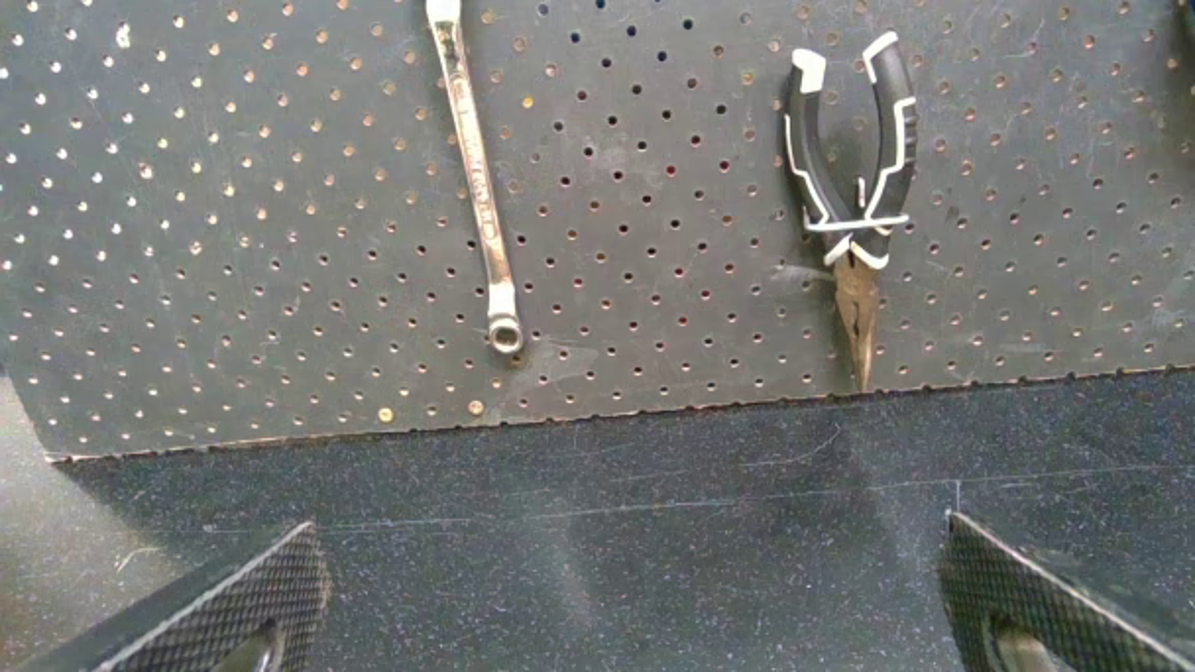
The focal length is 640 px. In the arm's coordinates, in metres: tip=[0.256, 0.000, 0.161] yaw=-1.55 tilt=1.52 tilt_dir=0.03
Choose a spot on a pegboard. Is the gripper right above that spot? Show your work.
Pegboard: at (238, 260)
Spot straight below the gripper: below the picture
Error right in the picture ≈ -0.216 m
Error up in the picture ≈ 0.223 m
Picture right, in the arm's axes = (cos(yaw), sin(yaw)) = (cos(-1.55), sin(-1.55)) = (0.021, -1.000)
Picture up, in the arm's axes = (-sin(yaw), cos(yaw)) = (1.000, 0.021)
Move = error right × picture right + error up × picture up = -0.216 × (0.021, -1.000) + 0.223 × (1.000, 0.021) = (0.218, 0.221) m
New position = tip + move = (0.256, 0.000) + (0.218, 0.221) = (0.474, 0.221) m
Distance to move = √(0.218² + 0.221²) = 0.310 m
Lined up (within 0.02 m)? 0.310 ≥ 0.02, so no
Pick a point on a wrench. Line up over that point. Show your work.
Wrench: at (468, 142)
Spot straight below the gripper: below the picture
Error right in the picture ≈ -0.082 m
Error up in the picture ≈ 0.224 m
Picture right, in the arm's axes = (cos(yaw), sin(yaw)) = (cos(-1.55), sin(-1.55)) = (0.021, -1.000)
Picture up, in the arm's axes = (-sin(yaw), cos(yaw)) = (1.000, 0.021)
Move = error right × picture right + error up × picture up = -0.082 × (0.021, -1.000) + 0.224 × (1.000, 0.021) = (0.222, 0.087) m
New position = tip + move = (0.256, 0.000) + (0.222, 0.087) = (0.478, 0.087) m
Distance to move = √(0.222² + 0.087²) = 0.238 m
Lined up before the move (within 0.02 m)? 0.238 ≥ 0.02, so no
